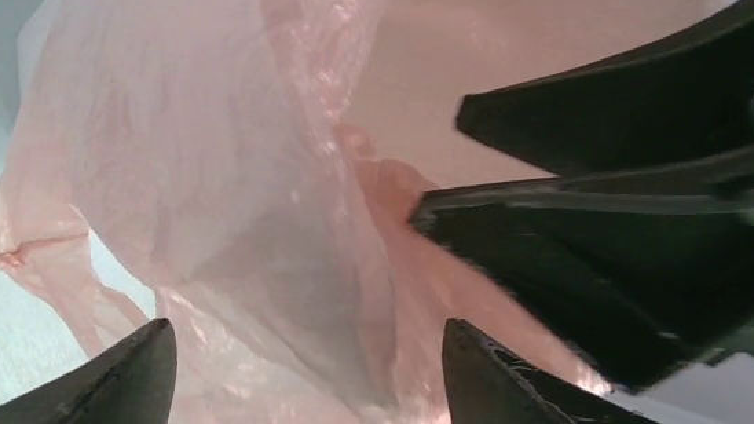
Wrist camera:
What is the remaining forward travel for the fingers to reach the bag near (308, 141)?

0.005 m.

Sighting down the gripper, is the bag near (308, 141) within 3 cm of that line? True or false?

False.

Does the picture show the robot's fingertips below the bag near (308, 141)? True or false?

True.

